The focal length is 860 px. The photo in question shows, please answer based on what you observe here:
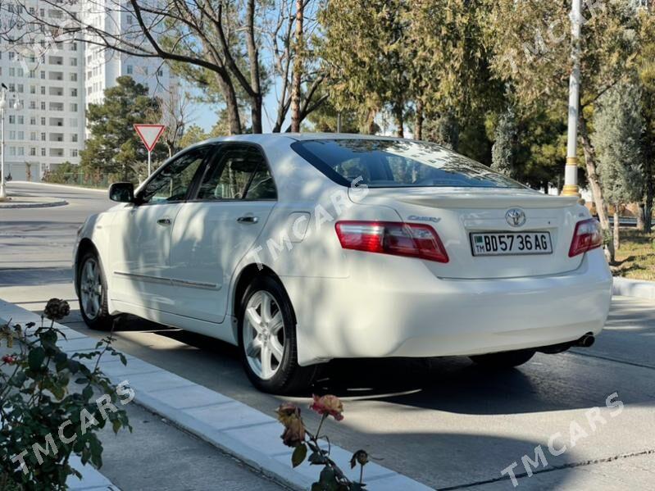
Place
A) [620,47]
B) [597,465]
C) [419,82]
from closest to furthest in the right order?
[597,465] < [620,47] < [419,82]

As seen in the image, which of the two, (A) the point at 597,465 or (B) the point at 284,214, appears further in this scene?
(B) the point at 284,214

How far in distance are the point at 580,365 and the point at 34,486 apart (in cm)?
453

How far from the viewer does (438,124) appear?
91.7 feet

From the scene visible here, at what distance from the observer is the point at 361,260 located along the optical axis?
4578 millimetres

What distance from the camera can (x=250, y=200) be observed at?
18.4 feet

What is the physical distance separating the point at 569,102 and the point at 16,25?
34.0 ft

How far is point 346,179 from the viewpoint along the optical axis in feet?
16.6

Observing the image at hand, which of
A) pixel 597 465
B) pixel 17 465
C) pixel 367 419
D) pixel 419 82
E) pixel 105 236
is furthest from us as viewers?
pixel 419 82

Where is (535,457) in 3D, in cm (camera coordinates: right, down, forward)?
(100, 102, 415)

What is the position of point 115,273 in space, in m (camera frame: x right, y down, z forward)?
(-1.73, 0.23, 7.05)

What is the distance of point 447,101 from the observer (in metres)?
17.2

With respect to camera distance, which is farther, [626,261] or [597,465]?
[626,261]

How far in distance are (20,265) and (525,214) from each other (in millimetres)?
10381

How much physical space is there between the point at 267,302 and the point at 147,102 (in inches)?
2934

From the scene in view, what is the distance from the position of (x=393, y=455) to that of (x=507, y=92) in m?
15.8

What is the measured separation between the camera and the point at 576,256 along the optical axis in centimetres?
512

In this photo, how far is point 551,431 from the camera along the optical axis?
4.61 metres

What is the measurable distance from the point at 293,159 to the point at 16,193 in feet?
172

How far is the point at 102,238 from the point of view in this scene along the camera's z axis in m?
7.27

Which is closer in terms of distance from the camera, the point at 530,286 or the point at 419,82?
the point at 530,286

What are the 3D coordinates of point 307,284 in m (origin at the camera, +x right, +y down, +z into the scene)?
(-0.11, 0.22, 4.85)

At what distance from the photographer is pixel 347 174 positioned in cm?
516
